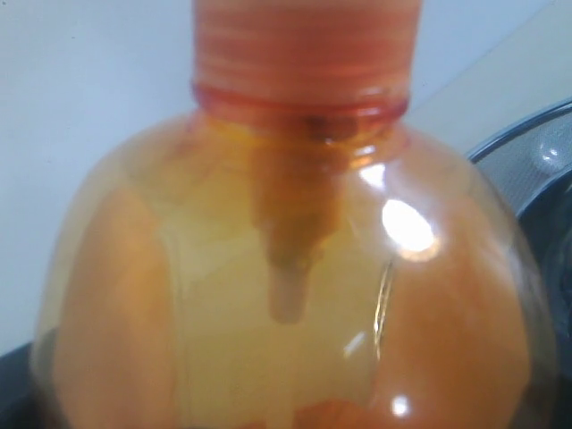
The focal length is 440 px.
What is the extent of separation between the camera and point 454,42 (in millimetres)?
442

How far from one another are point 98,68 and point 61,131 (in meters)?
0.055

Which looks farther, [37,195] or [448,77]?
[448,77]

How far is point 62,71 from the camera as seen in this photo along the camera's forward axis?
0.317 meters

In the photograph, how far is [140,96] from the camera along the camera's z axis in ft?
1.126

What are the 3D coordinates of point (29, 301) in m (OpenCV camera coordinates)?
(-0.210, 0.088, 0.366)

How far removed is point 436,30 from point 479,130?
126mm

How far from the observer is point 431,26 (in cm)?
42.3

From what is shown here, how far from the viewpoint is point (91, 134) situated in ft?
1.115

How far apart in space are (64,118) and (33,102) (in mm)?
22

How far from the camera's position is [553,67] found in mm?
371

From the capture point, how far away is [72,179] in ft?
1.135

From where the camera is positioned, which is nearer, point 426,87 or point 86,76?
point 86,76

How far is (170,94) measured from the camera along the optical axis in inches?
13.80

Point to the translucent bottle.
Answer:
(287, 287)

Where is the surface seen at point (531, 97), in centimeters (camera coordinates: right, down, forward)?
(19.8, -7.8, 35.7)

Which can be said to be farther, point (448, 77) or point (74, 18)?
point (448, 77)

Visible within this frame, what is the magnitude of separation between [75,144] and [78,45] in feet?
0.238
